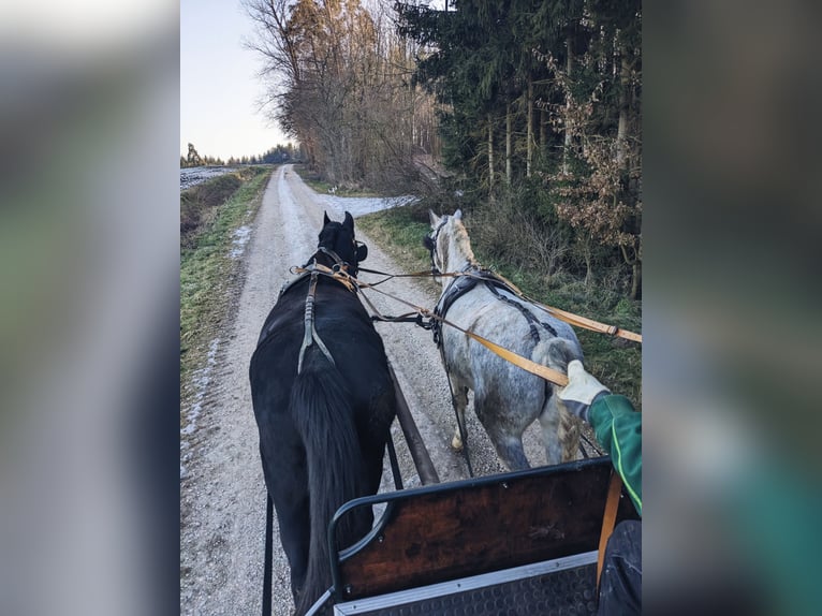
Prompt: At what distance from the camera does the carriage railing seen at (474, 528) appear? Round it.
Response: 1.89 meters

